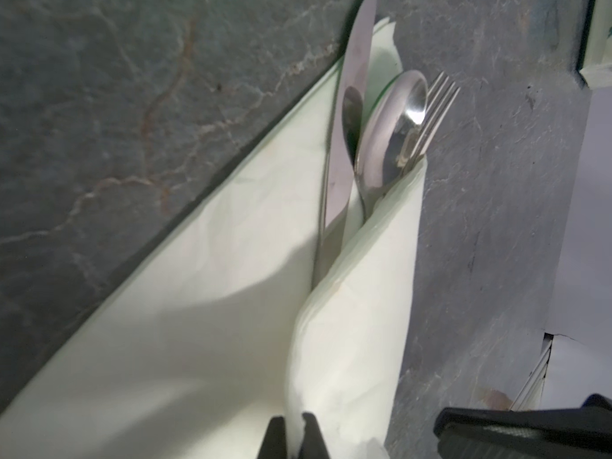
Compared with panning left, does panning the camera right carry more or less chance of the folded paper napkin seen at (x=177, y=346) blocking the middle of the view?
less
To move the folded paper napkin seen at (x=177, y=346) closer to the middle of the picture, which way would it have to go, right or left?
right
